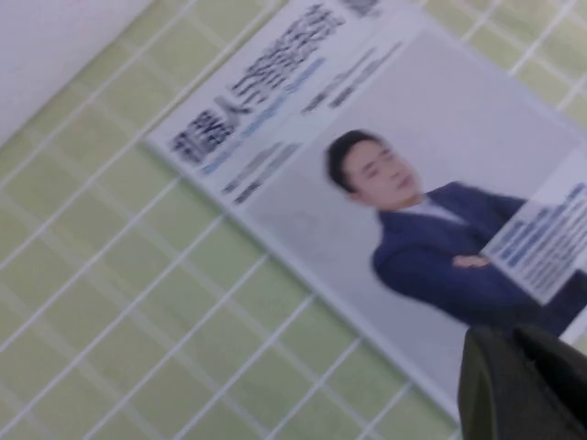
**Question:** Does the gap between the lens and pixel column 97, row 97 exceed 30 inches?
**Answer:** No

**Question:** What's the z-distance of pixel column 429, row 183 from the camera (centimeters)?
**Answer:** The camera is 39.2 centimeters from pixel column 429, row 183.

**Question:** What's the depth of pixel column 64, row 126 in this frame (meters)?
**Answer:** Its depth is about 0.407 meters.

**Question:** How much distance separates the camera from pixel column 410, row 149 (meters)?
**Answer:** The camera is 0.399 meters from pixel column 410, row 149.

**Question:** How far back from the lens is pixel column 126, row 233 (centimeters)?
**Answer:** That's 38.8 centimeters.

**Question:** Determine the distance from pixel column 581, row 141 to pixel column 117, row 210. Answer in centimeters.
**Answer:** 33.5 centimeters or so.

